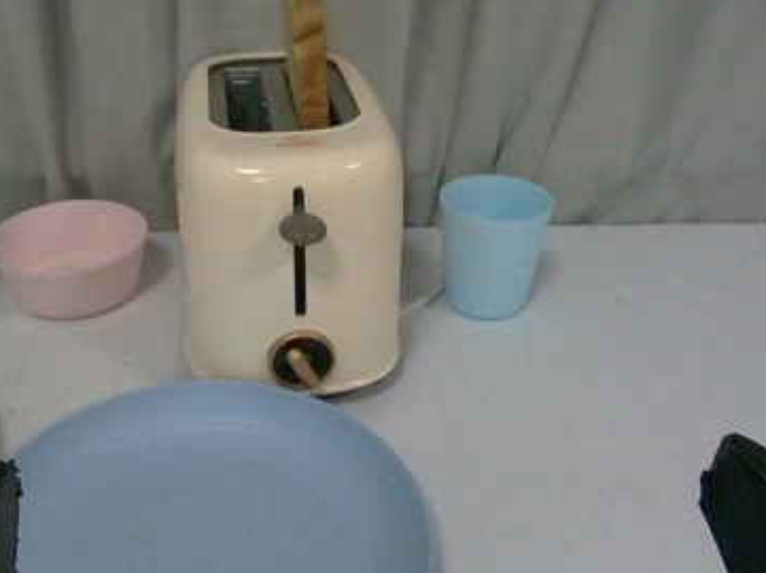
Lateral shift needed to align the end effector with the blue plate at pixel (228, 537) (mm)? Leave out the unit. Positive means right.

-25

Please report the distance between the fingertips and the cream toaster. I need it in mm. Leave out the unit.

351

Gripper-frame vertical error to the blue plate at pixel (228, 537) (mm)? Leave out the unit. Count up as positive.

-258

